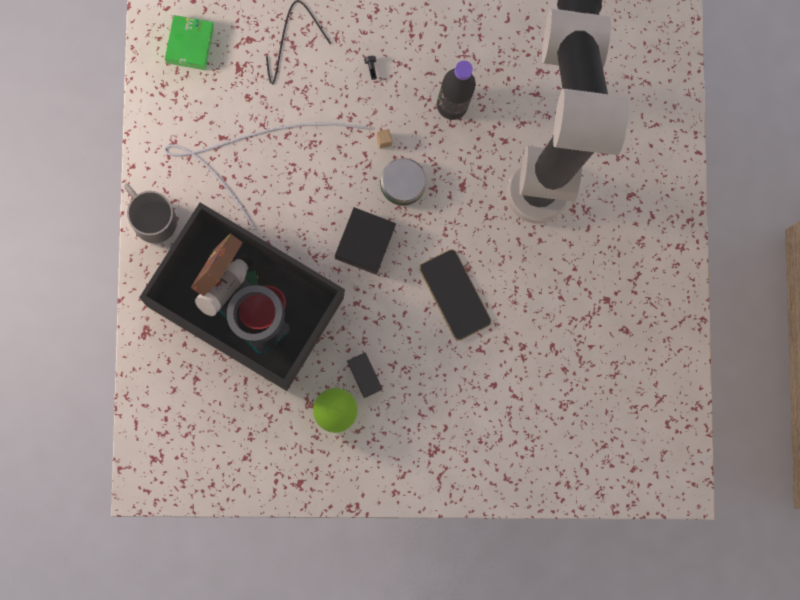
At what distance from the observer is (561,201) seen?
2.784 m

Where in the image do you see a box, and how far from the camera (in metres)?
(189, 42), 2.792 metres

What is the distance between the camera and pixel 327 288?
2.702m

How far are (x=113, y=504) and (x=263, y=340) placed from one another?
16.00 inches

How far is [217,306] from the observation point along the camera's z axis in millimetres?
2645

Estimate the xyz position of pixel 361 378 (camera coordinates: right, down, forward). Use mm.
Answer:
(-70, 143, 2733)

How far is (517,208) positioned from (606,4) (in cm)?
44.6

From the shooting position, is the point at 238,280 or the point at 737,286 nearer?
the point at 238,280

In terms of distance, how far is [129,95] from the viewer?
110.36 inches

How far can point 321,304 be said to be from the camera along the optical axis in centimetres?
276.5

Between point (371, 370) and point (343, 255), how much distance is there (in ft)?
0.707

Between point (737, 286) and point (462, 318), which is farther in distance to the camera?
point (737, 286)

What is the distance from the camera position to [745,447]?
3.461m

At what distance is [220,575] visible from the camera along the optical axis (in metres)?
3.357

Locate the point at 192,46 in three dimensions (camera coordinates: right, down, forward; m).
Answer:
(-0.385, -0.470, 2.791)

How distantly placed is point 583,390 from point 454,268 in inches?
12.87

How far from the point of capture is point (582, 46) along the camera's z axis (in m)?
2.363
